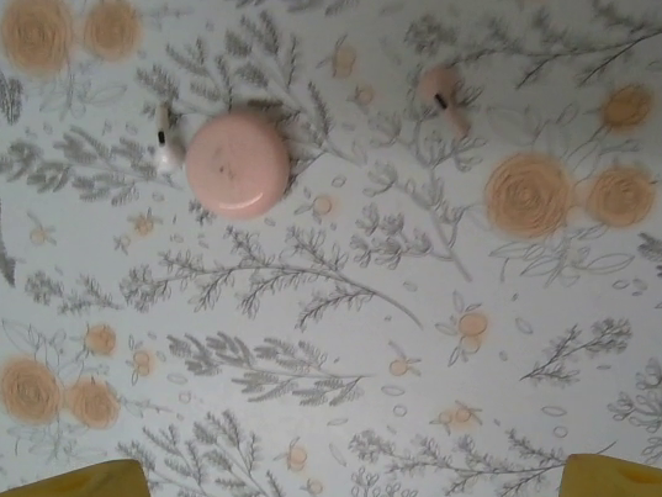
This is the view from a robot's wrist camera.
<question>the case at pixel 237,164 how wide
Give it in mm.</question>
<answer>Best guess: 50 mm.</answer>
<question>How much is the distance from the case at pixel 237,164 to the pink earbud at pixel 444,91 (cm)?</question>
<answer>~10.1 cm</answer>
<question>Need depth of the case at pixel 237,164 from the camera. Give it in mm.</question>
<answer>Approximately 219 mm.</answer>
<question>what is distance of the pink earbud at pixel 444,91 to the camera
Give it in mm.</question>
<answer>About 221 mm.</answer>
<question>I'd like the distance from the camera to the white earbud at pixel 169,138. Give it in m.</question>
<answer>0.234 m from the camera.</answer>
